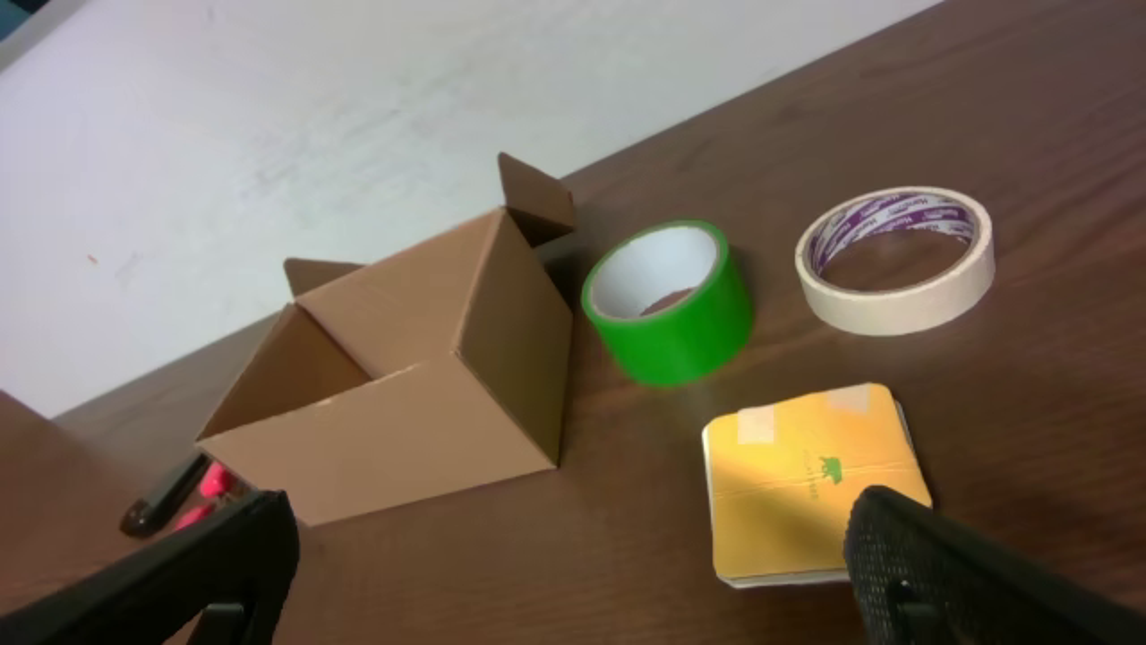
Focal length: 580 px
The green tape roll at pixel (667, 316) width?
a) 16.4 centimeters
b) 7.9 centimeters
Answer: b
